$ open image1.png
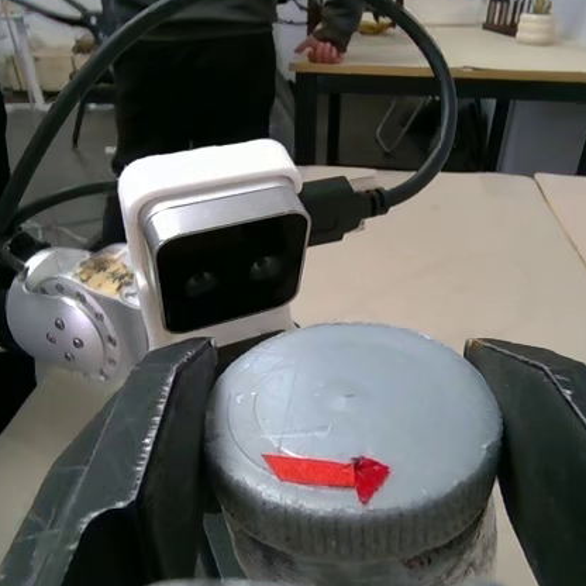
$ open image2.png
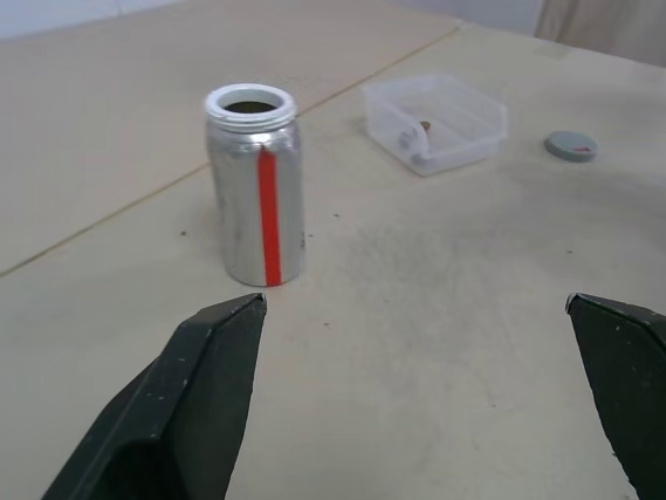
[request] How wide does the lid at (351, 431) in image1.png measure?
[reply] Looks like 4cm.
